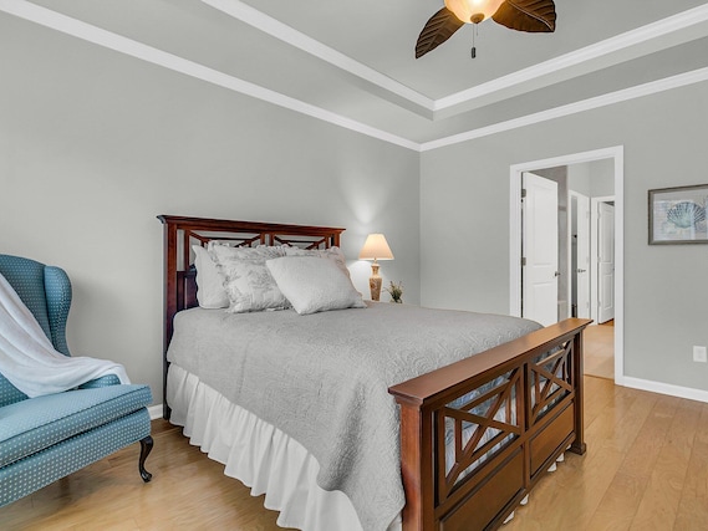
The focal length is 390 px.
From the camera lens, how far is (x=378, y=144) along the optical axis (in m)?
4.27

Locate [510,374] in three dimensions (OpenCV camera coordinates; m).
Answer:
(0.65, 0.45, 1.63)

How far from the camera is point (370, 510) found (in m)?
1.19

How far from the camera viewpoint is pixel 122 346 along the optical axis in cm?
255

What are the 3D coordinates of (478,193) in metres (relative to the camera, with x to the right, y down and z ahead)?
(1.36, -0.79, 4.30)

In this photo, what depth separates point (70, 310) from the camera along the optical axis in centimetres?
235

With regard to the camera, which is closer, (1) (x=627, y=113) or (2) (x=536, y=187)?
(1) (x=627, y=113)

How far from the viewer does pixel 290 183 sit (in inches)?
136

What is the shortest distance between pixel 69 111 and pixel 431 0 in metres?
2.27

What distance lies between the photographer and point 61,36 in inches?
91.7

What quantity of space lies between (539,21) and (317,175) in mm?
2168

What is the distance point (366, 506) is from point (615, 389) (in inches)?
114

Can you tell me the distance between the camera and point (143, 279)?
104 inches

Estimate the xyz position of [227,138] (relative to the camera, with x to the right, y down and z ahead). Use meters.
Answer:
(-0.97, -0.97, 3.04)

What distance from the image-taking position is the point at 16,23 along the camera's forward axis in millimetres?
2191

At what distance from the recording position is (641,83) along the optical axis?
313 centimetres

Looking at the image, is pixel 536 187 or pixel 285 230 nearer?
pixel 285 230

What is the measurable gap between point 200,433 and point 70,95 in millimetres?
2113

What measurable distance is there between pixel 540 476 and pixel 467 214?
9.92 feet

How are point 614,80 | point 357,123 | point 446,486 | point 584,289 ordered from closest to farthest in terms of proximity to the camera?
point 446,486
point 614,80
point 357,123
point 584,289

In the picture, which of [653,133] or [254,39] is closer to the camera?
[254,39]

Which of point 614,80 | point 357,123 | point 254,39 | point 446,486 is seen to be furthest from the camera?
point 357,123

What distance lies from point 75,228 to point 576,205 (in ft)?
20.4
